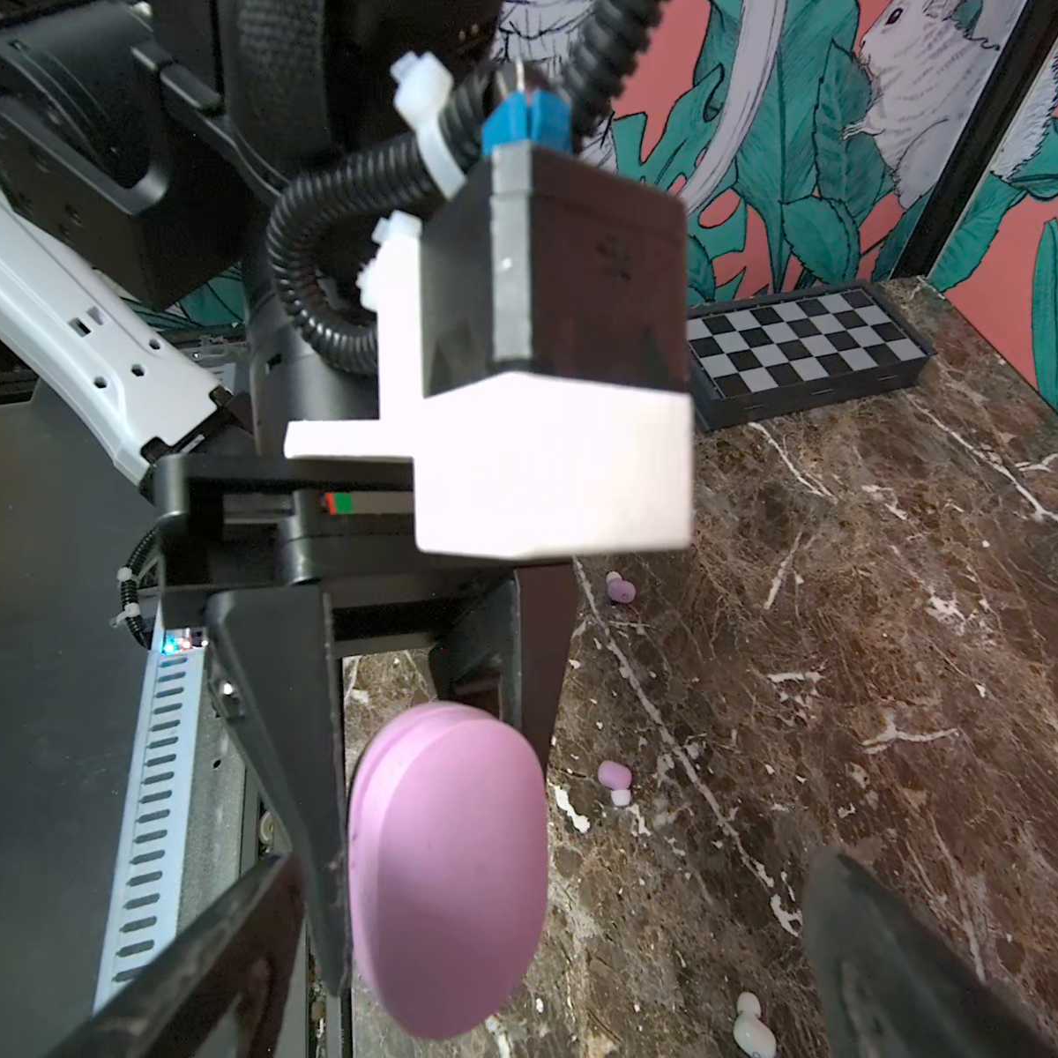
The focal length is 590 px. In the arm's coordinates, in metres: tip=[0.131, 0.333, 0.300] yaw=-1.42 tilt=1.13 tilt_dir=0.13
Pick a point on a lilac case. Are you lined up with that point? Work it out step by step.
Lilac case: pixel (446, 871)
Going straight down, the gripper lands at: (535, 927)
Error right in the picture ≈ -0.018 m
Error up in the picture ≈ 0.007 m
Picture right, in the arm's axes = (cos(yaw), sin(yaw)) = (cos(-1.42), sin(-1.42)) = (0.150, -0.989)
Picture up, in the arm's axes = (-sin(yaw), cos(yaw)) = (0.989, 0.150)
Move = error right * picture right + error up * picture up = -0.018 * (0.150, -0.989) + 0.007 * (0.989, 0.150) = (0.004, 0.019) m
Target = tip + move = (0.131, 0.333) + (0.004, 0.019) = (0.135, 0.352) m
Length of the move = sqrt(0.004^2 + 0.019^2) = 0.019 m
Lined up (within 0.02 m)? 0.019 < 0.02, so yes
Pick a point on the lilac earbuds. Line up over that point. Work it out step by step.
Lilac earbuds: pixel (614, 778)
Going straight down, the gripper lands at: (535, 927)
Error right in the picture ≈ 0.056 m
Error up in the picture ≈ 0.106 m
Picture right, in the arm's axes = (cos(yaw), sin(yaw)) = (cos(-1.42), sin(-1.42)) = (0.150, -0.989)
Picture up, in the arm's axes = (-sin(yaw), cos(yaw)) = (0.989, 0.150)
Move = error right * picture right + error up * picture up = 0.056 * (0.150, -0.989) + 0.106 * (0.989, 0.150) = (0.113, -0.039) m
Target = tip + move = (0.131, 0.333) + (0.113, -0.039) = (0.244, 0.294) m
Length of the move = sqrt(0.113^2 + (-0.039)^2) = 0.120 m
Lined up before the move (within 0.02 m)? 0.120 >= 0.02, so no
